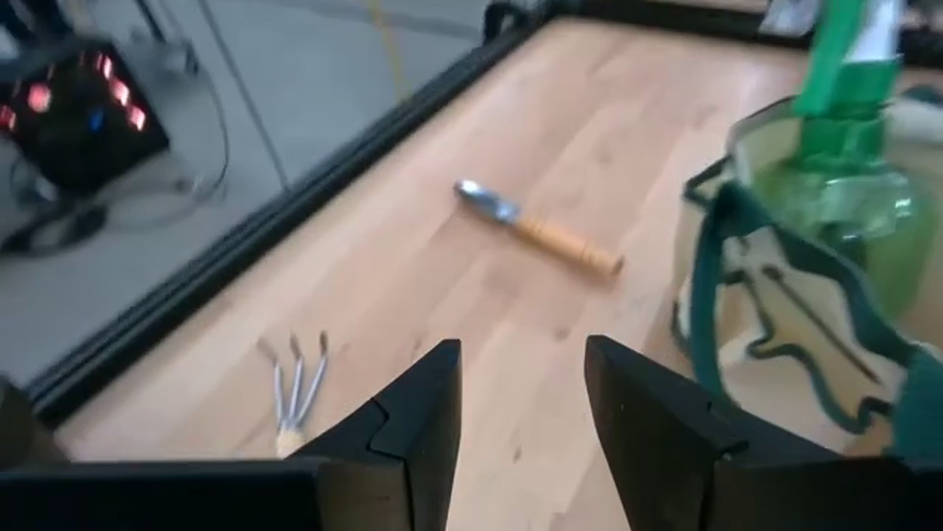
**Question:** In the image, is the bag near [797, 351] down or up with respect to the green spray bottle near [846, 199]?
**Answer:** Down.

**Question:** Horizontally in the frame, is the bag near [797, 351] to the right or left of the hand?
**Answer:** Right.

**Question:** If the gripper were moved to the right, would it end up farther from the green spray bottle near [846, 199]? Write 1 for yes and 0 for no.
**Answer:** 0

